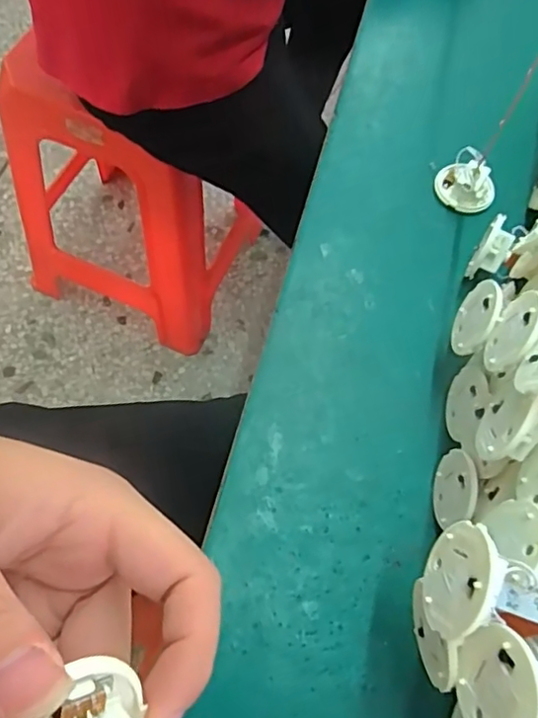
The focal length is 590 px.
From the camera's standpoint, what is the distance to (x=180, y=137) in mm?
706

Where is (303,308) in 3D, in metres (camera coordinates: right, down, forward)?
(0.020, -0.028, 0.343)

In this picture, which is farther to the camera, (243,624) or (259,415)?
(259,415)

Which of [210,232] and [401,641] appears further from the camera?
[210,232]

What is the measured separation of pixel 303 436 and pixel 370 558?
6.9 cm

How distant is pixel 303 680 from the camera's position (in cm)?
26.2

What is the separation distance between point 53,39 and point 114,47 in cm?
6.6

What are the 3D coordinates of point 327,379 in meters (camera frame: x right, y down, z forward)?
(0.032, 0.012, 0.327)

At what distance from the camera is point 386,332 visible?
1.138ft

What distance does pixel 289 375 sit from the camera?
32.4 centimetres

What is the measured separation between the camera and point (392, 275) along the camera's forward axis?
1.202 feet

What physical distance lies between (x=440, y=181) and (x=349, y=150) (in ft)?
0.21

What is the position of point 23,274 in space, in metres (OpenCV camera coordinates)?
(-0.503, -0.172, 1.206)

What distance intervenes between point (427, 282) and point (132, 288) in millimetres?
769

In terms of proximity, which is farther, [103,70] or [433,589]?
[103,70]

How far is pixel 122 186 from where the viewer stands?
1.33m

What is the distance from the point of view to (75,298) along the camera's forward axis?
1.18m

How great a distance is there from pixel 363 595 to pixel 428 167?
285 mm

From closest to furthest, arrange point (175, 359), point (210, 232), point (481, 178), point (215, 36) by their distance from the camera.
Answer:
1. point (481, 178)
2. point (215, 36)
3. point (175, 359)
4. point (210, 232)

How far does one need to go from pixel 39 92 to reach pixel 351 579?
743 millimetres

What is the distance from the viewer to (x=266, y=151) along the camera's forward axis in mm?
728

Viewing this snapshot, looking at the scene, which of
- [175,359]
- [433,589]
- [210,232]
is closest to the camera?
[433,589]

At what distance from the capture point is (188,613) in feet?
0.52
